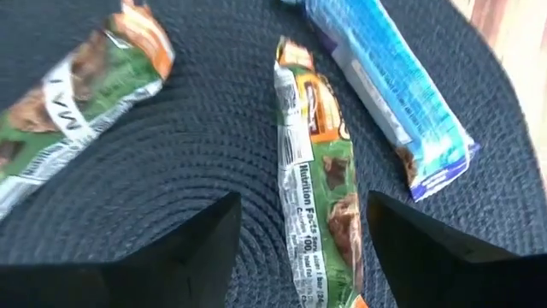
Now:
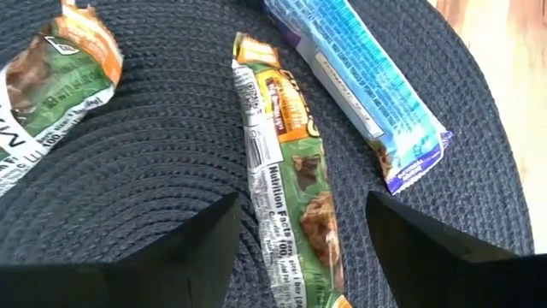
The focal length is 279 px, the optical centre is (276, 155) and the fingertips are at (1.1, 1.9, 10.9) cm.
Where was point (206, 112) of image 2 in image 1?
[242, 109]
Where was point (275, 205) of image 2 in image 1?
[304, 202]
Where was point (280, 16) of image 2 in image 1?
[320, 23]
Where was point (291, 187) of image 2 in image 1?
[320, 186]
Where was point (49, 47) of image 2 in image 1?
[108, 41]
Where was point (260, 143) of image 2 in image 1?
[293, 142]
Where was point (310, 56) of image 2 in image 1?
[345, 62]
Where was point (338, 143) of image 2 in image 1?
[365, 147]
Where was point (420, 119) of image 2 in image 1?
[448, 129]
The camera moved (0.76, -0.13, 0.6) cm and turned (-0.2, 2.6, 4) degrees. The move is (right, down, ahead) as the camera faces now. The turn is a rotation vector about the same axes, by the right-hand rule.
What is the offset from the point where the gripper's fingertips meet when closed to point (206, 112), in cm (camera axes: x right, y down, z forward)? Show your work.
Match in image 1: (242, 109)
Lens distortion: small
Without the rotation = (242, 109) rotated by (0.2, -2.6, -4) degrees = (226, 111)
Disparity in x = 226 - 206 = 20 px
Pixels from centre = 226 - 276 = -50 px
Depth = (focal length * move right - pixels from centre * move ahead) / disparity = (279 * 0.76 - (-50) * 0.6) / 20 = (212.04 - (-30)) / 20 = 242.04 / 20 = 12.1 cm
Right of the camera = (x - centre x) * depth / focal length = (206 - 276) * 12.1 / 279 = -3.0 cm
Down from the camera = (y - centre y) * depth / focal length = (112 - 155) * 12.1 / 279 = -1.9 cm
Offset = (right, down, depth) - fingertips = (-3.0, -1.9, 12.1) - (1.1, 1.9, 10.9) = (-4.1, -3.8, 1.2) cm
Between the fingers? no
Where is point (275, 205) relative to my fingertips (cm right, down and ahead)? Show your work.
Match in image 1: (304, 202)
Lens distortion: small
Without the rotation = (304, 202) rotated by (0.2, -2.6, -4) degrees = (294, 199)
Disparity in x = 294 - 275 = 19 px
Pixels from centre = 294 - 276 = 18 px
Depth = (focal length * move right - pixels from centre * move ahead) / disparity = (279 * 0.76 - 18 * 0.6) / 19 = (212.04 - 10.8) / 19 = 201.24 / 19 = 10.6 cm
Right of the camera = (x - centre x) * depth / focal length = (275 - 276) * 10.6 / 279 = 0.0 cm
Down from the camera = (y - centre y) * depth / focal length = (205 - 155) * 10.6 / 279 = 1.9 cm
Offset = (right, down, depth) - fingertips = (0.0, 1.9, 10.6) - (1.1, 1.9, 10.9) = (-1.1, 0.0, -0.3) cm
Between the fingers? yes
